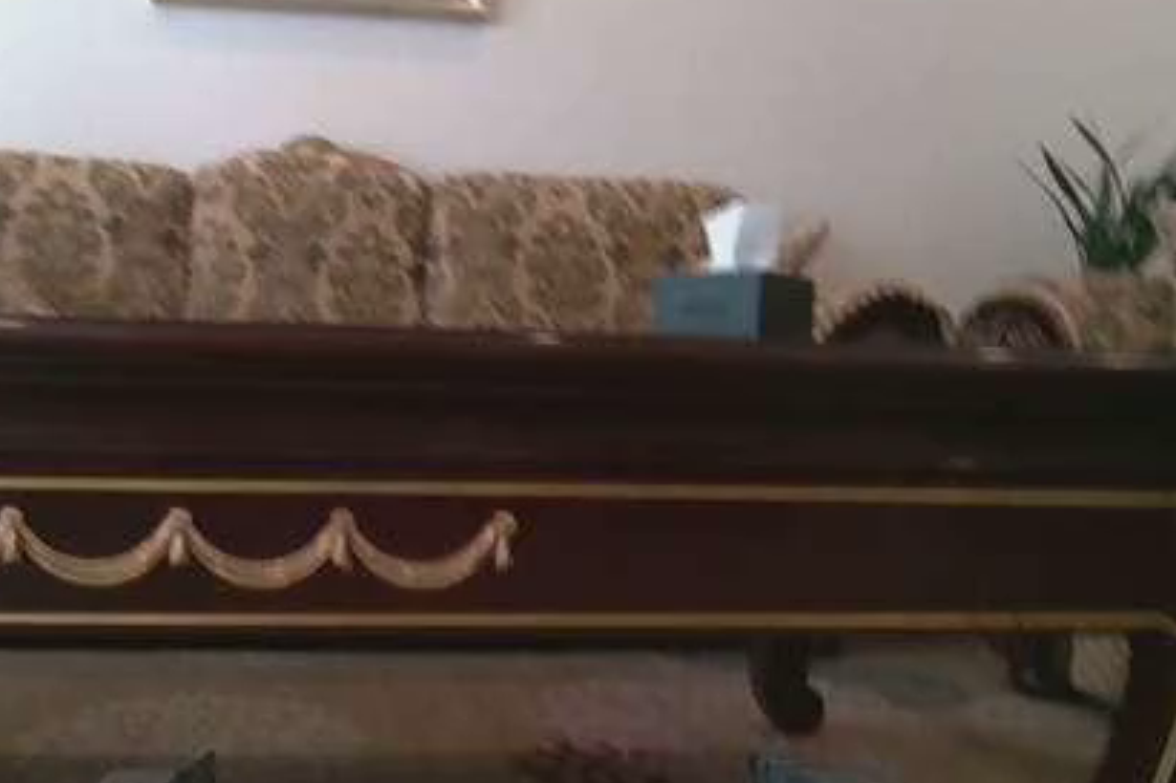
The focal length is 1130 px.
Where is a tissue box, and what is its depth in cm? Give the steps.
Pixel: (735, 305)
Endpoints: (654, 297), (814, 311)
Apparent size = √((814 − 654)² + (311 − 297)²) = 161 px
Physical size ≈ 15.1 cm
Distance = focal length × physical size ÷ apparent size = 1130 × 15.1 ÷ 161 = 106.0 cm
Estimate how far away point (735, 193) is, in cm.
247.4
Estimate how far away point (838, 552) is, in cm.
75.8
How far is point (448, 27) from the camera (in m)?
2.61
